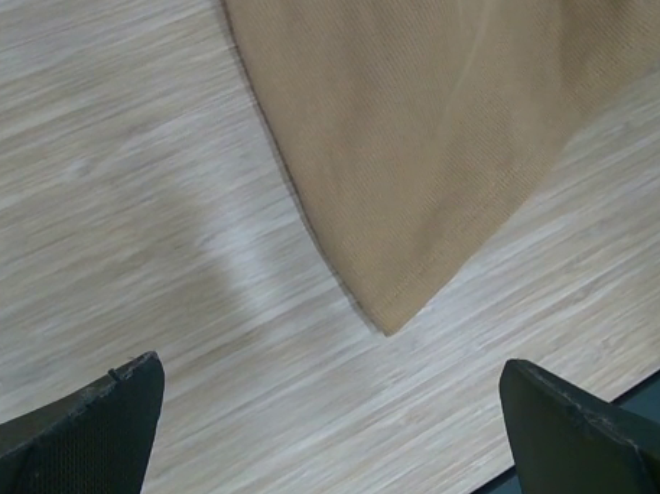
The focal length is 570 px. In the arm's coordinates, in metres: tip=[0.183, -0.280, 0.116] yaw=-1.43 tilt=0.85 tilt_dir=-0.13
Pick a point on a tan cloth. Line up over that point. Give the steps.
Tan cloth: at (426, 81)
Going straight down, the gripper lands at: (269, 327)
Offset right in the picture ≈ 0.072 m
Offset up in the picture ≈ 0.111 m
Picture right, in the arm's axes = (cos(yaw), sin(yaw)) = (cos(-1.43), sin(-1.43)) = (0.140, -0.990)
Picture up, in the arm's axes = (-sin(yaw), cos(yaw)) = (0.990, 0.140)
Move = offset right × picture right + offset up × picture up = 0.072 × (0.140, -0.990) + 0.111 × (0.990, 0.140) = (0.120, -0.056) m
New position = tip + move = (0.183, -0.280) + (0.120, -0.056) = (0.303, -0.336) m
Distance to move = √(0.120² + (-0.056)²) = 0.132 m
Lined up before the move (within 0.02 m)? 0.132 ≥ 0.02, so no
